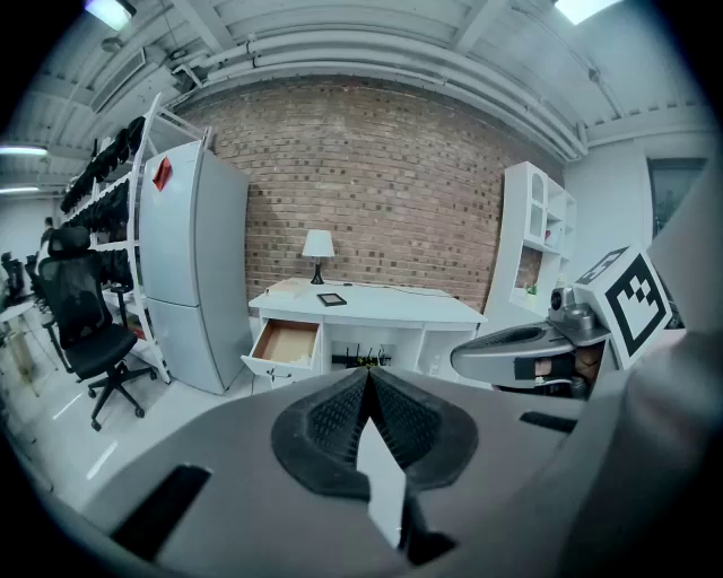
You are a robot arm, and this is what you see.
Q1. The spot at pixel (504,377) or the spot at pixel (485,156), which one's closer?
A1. The spot at pixel (504,377).

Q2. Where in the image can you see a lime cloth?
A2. This photo doesn't show any lime cloth.

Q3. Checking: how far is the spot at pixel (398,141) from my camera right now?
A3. 1086 millimetres.

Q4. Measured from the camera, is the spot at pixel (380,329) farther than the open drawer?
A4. Yes.

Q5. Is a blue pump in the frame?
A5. No.

